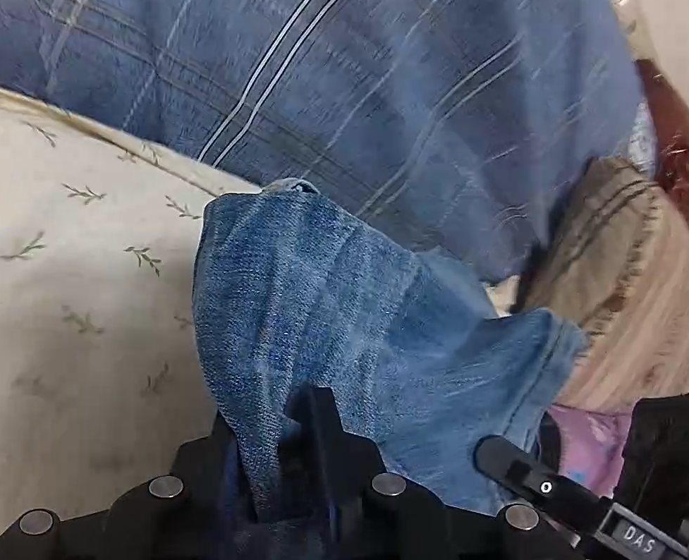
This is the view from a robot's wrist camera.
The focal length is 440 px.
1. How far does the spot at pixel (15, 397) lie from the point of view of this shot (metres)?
0.160 m
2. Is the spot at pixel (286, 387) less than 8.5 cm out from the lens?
nope
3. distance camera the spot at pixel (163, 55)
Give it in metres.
0.278 m
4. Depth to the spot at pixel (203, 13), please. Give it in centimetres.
27.1 cm
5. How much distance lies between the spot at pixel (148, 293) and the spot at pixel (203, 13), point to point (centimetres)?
21.0 cm
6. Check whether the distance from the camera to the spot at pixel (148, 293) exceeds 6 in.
yep
